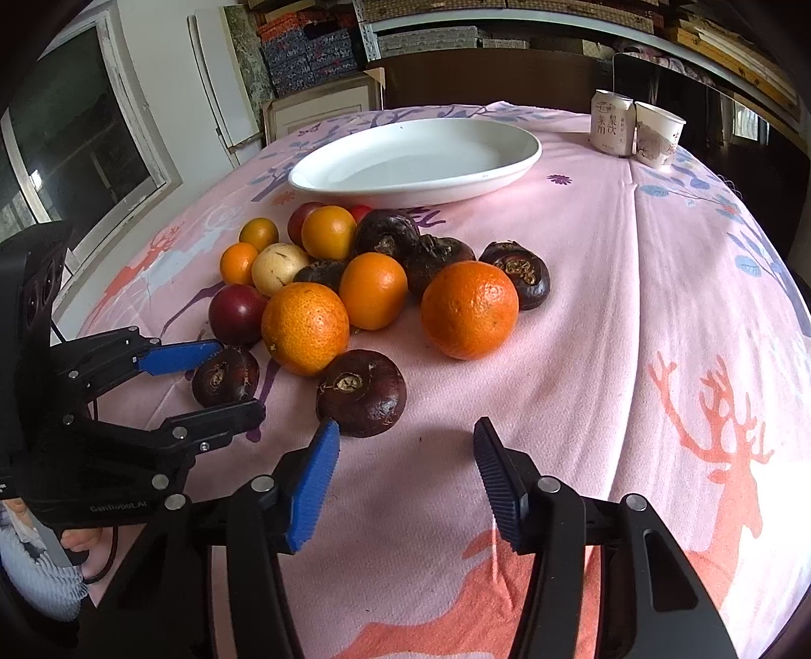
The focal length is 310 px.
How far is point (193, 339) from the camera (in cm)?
20.2
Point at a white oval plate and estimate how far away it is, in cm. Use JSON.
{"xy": [424, 161], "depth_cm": 30.0}
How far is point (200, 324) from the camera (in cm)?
21.1
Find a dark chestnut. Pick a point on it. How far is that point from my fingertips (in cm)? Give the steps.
Where the fingertips would meet: pixel (409, 432), depth ≈ 12.9 cm
Dark chestnut: pixel (361, 388), depth ≈ 13.0 cm
Forward = object depth - fingertip depth = 13.0 - 12.9 = 0.1 cm
Right of the fingertips ≈ -2.0 cm
Down from the fingertips ≈ -1.9 cm
Straight-line distance = sqrt(forward^2 + right^2 + down^2) = sqrt(0.1^2 + (-2.0)^2 + (-1.9)^2) = 2.8 cm
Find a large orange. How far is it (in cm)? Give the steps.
Position in the image: (469, 309)
Edges: (439, 349), (500, 269)
Apparent size = sqrt((500 - 439)^2 + (349 - 269)^2) = 101 px
Real size ≈ 4.4 cm
Distance from the camera = focal length * real size / apparent size = 310 * 4.4 / 101 = 13.5 cm
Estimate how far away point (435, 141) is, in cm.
33.5
